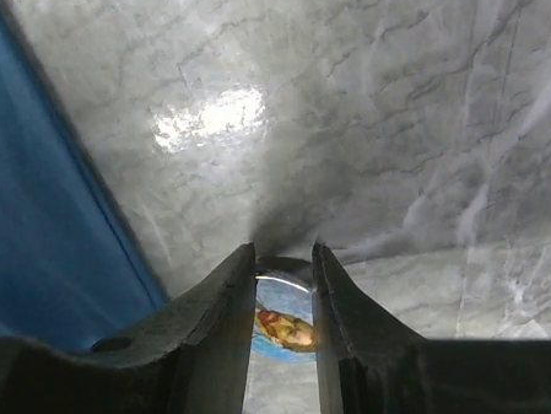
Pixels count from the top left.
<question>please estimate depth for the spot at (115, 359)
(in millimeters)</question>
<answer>66mm.</answer>
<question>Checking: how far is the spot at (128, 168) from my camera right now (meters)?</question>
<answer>0.143m.</answer>
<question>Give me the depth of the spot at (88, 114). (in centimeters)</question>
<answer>13.3cm.</answer>
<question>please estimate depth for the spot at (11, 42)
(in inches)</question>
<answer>4.8in.</answer>
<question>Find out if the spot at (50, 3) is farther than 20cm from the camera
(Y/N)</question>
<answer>N.</answer>
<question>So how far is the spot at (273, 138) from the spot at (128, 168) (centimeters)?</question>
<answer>4.5cm.</answer>
